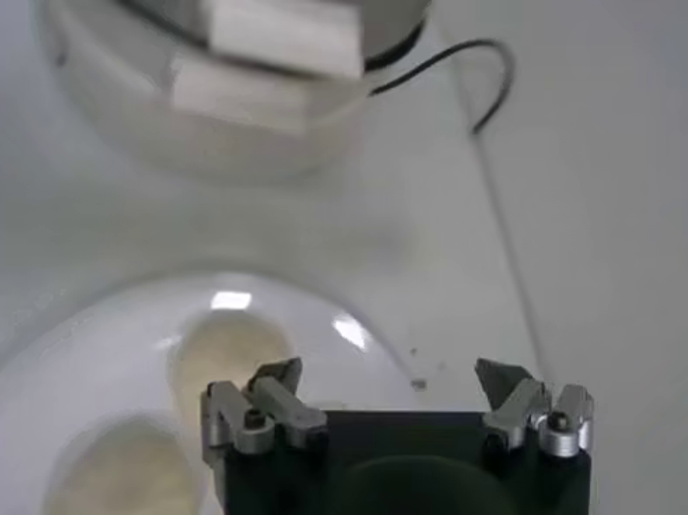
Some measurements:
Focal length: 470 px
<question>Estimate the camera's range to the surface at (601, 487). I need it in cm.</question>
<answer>about 40.7 cm</answer>
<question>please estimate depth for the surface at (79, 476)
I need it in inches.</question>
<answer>about 11.0 in</answer>
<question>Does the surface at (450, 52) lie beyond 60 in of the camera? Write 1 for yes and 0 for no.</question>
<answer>0</answer>
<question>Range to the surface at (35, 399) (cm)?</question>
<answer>about 27.7 cm</answer>
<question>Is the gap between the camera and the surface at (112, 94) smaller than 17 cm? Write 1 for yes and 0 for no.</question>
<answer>0</answer>
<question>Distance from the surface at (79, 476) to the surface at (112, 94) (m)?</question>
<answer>about 0.255 m</answer>
